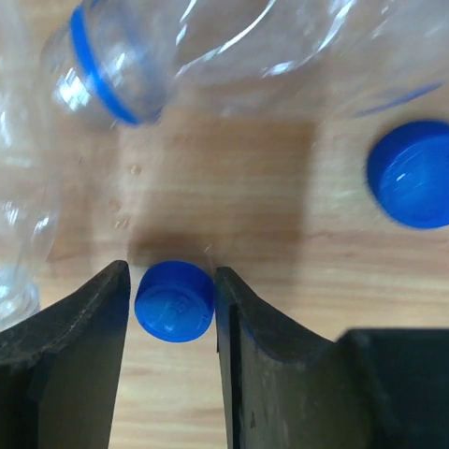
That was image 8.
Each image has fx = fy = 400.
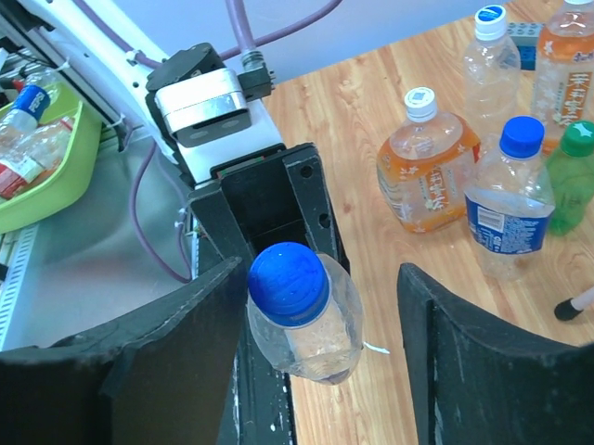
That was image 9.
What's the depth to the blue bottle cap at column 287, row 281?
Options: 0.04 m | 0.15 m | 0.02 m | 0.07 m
0.15 m
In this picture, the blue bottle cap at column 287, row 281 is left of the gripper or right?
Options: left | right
left
